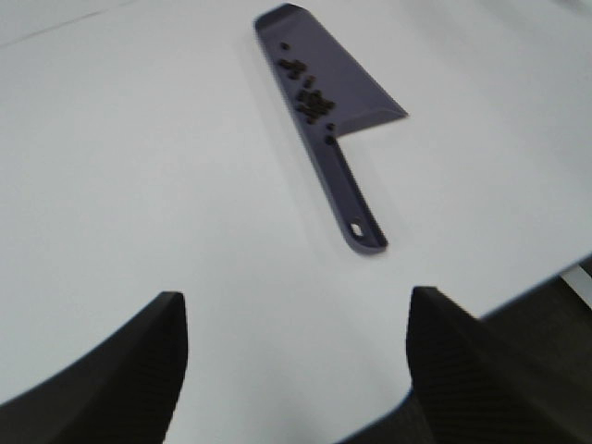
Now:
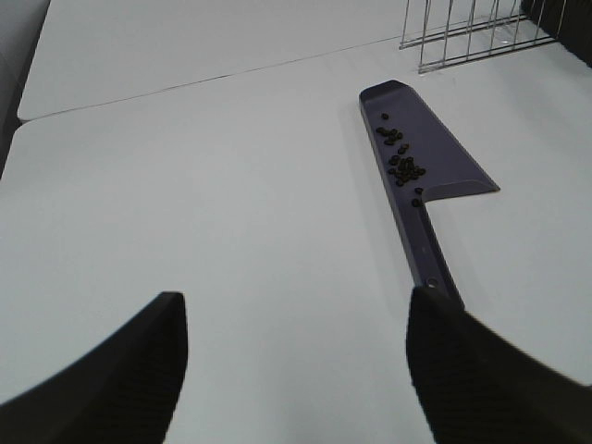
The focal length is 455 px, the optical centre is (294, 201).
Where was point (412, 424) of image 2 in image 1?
[351, 367]
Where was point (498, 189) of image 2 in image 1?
[406, 115]
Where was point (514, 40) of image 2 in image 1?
out of view
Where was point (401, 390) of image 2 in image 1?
[338, 336]
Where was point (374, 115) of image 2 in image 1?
[273, 45]
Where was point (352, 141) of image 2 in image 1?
[254, 79]
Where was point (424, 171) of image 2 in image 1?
[333, 104]
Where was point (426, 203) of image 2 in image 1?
[339, 139]
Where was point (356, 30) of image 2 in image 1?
out of view
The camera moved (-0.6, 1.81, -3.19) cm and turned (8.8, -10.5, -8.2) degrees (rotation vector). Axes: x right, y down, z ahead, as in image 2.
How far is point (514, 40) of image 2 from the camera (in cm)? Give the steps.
In image 1: out of view, so can't triangulate
Estimated depth ≈ 66.0 cm
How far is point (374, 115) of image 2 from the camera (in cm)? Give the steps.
In image 1: (273, 45)
Lens distortion: small
With the camera's turn undone = (273, 45) rotated by (-8.8, 10.5, 8.2) degrees = (373, 123)
Parallax in y = 123 - 115 = 8 px, too small to triangulate
Estimated depth ≈ 59.0 cm
